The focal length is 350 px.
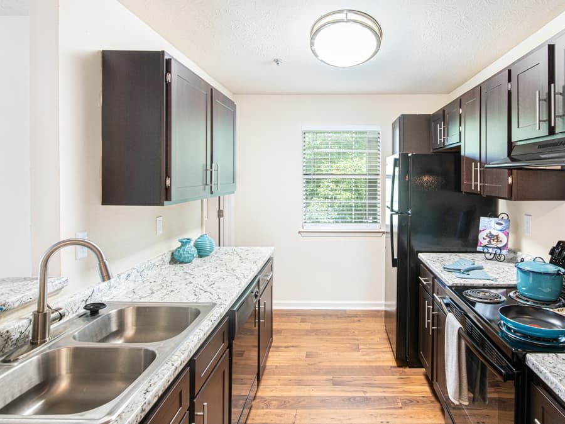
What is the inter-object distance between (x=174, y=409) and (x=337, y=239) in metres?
2.93

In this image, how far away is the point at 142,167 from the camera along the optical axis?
6.13 ft

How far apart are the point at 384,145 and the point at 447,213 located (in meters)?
1.46

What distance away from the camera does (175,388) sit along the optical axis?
4.03 ft

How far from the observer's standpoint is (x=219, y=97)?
2.54m

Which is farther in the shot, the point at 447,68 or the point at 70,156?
the point at 447,68

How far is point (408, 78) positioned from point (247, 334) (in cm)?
264

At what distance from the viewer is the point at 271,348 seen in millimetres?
3188

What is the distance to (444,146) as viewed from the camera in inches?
111

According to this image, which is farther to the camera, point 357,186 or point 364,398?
point 357,186

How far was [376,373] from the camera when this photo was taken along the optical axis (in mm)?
2627

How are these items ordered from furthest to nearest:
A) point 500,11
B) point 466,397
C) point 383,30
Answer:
1. point 383,30
2. point 500,11
3. point 466,397

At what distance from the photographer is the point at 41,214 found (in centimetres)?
172

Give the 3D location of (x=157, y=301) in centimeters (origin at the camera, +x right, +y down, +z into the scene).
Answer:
(-57, 43, 182)

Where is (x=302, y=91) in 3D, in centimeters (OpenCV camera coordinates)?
(26, -132, 383)

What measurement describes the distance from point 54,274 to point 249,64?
2154 mm

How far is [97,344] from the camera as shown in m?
1.41

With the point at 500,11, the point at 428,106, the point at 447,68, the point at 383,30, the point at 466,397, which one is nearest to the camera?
the point at 466,397

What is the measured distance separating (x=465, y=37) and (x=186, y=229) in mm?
2569

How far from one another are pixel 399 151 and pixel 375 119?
26.2 inches

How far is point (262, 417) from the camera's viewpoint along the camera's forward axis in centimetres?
225

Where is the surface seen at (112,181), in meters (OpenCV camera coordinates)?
(-0.81, -0.15, 1.92)

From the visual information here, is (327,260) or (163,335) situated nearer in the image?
(163,335)
